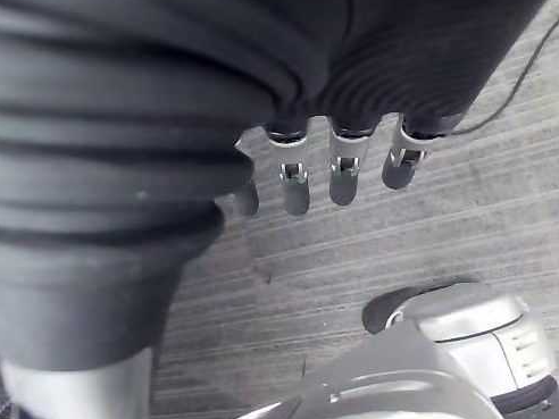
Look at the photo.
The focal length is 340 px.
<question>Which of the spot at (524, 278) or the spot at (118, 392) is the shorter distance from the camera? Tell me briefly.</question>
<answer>The nearer one is the spot at (118, 392).</answer>
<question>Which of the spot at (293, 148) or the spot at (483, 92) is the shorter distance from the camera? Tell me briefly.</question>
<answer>The nearer one is the spot at (293, 148).</answer>
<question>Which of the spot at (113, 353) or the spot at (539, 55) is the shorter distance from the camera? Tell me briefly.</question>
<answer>The nearer one is the spot at (113, 353).</answer>
